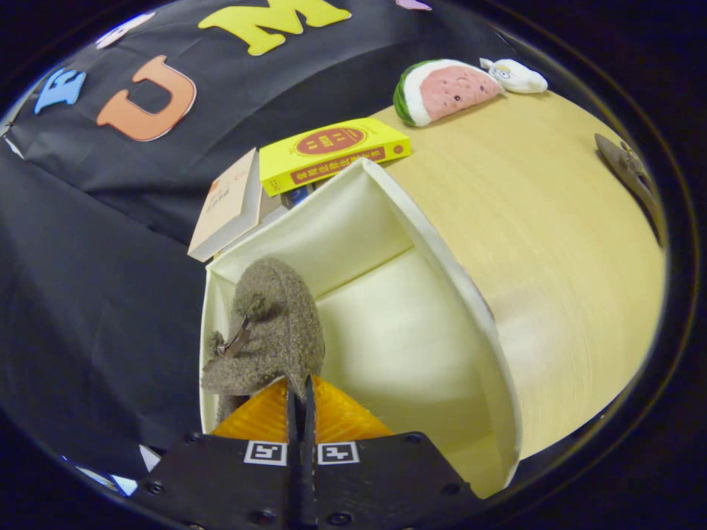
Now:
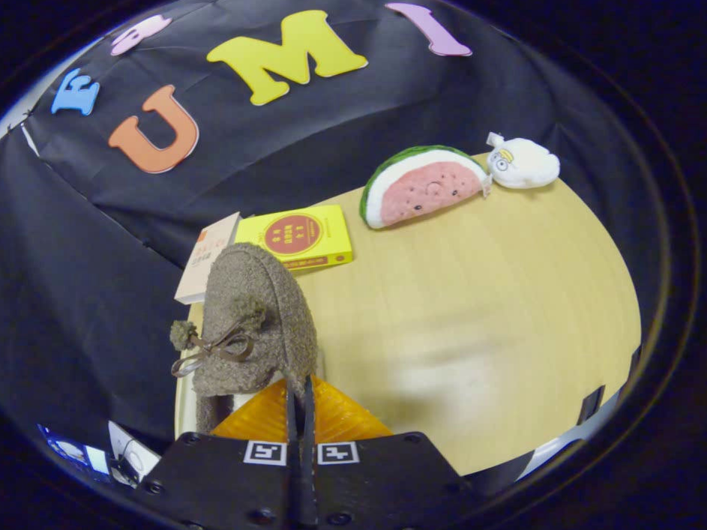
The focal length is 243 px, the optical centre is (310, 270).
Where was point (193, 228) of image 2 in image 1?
[199, 193]
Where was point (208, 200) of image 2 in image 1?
[213, 157]
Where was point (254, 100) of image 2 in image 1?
[252, 51]
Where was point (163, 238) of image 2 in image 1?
[167, 216]
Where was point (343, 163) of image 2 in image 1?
[355, 97]
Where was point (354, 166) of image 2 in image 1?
[365, 101]
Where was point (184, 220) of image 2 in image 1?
[188, 187]
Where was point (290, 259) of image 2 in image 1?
[337, 155]
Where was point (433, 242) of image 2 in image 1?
[485, 130]
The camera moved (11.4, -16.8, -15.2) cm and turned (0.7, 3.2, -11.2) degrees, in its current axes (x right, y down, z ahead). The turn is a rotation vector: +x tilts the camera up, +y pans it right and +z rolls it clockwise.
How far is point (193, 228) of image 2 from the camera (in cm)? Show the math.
Same point in image 1: (199, 193)
Lens distortion: too large to triangulate
Depth by eye ≈ 90.5 cm
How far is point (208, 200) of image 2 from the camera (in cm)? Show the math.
Same point in image 1: (213, 157)
Lens distortion: too large to triangulate
Depth by eye ≈ 80.3 cm
